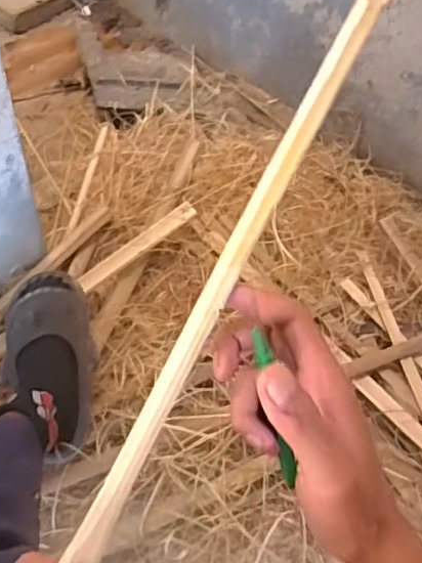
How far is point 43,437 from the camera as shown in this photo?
2.512 feet

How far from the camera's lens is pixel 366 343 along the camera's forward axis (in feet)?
3.463

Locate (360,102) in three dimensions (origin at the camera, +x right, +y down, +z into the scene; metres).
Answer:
(0.301, -0.363, 1.232)

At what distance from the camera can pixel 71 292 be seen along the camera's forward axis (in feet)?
3.227

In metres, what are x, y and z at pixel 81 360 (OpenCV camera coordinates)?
(-0.199, 0.120, 0.955)

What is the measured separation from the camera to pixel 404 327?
1.073 m

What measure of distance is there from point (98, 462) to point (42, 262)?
1.253 feet

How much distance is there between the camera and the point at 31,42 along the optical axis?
147.8 centimetres

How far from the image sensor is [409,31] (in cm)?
106.9

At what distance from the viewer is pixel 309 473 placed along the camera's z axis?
1.000ft

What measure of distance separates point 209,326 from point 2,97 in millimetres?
632

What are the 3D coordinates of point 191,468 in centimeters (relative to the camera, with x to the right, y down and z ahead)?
(-2.9, 26.7, 90.3)

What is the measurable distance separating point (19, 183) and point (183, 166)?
0.402 metres

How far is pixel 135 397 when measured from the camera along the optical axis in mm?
971

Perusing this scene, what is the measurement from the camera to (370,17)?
1.167 ft
